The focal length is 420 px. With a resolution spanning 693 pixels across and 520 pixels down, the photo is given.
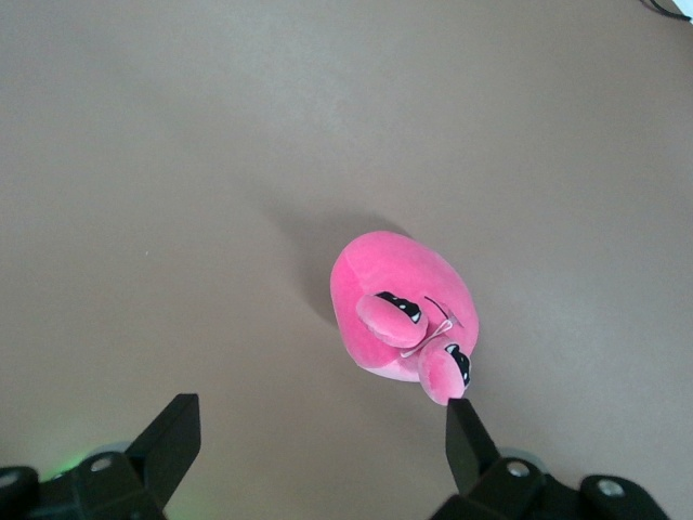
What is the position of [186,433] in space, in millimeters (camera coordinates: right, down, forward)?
(-55, 57, 141)

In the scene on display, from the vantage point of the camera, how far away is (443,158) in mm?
509

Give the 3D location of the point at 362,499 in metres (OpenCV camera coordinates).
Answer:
(0.018, 0.332, 0.589)

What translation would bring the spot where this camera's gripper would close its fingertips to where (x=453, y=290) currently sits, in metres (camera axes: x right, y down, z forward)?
(0.115, -0.036, 0.259)

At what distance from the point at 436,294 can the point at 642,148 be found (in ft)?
1.081

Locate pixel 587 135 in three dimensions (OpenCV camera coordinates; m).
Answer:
(0.285, -0.154, 0.499)

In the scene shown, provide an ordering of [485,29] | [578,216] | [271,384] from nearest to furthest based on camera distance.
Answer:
[485,29] → [578,216] → [271,384]

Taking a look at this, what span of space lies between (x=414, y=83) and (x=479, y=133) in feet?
0.321

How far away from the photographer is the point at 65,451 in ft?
1.954

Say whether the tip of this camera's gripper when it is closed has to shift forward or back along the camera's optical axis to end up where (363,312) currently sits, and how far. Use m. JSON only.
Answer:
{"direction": "forward", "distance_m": 0.184}

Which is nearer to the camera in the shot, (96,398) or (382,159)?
(382,159)

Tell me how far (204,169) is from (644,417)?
661mm

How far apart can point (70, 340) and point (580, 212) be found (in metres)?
0.689

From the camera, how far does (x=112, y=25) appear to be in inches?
19.73

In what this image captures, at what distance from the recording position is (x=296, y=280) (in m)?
0.541

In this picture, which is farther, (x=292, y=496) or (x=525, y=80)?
(x=292, y=496)

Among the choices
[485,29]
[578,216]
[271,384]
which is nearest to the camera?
[485,29]

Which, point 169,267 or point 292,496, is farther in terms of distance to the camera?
point 292,496

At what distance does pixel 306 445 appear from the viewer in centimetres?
57.9

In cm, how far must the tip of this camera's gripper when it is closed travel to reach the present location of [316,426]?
44.0

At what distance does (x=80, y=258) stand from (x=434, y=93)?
49.9 cm

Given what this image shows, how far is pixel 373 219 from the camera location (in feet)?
1.720

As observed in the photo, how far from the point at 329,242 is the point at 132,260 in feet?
0.854

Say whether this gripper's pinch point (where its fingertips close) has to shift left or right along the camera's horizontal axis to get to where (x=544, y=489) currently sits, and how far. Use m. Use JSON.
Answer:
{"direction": "right", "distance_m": 0.057}

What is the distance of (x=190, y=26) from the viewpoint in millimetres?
497

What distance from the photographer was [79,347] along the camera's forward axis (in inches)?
22.43

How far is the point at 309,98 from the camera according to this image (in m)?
0.504
